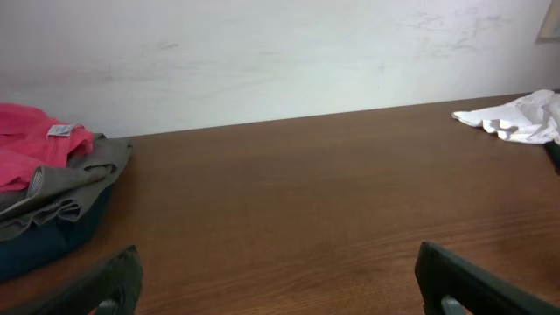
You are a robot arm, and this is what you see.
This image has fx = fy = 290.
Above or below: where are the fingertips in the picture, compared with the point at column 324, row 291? above
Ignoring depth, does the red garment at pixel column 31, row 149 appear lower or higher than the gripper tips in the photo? higher
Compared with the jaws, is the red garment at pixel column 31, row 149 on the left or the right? left
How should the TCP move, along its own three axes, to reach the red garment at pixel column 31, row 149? left by 11.3 inches, then down by 2.4 inches, then forward by 8.9 inches
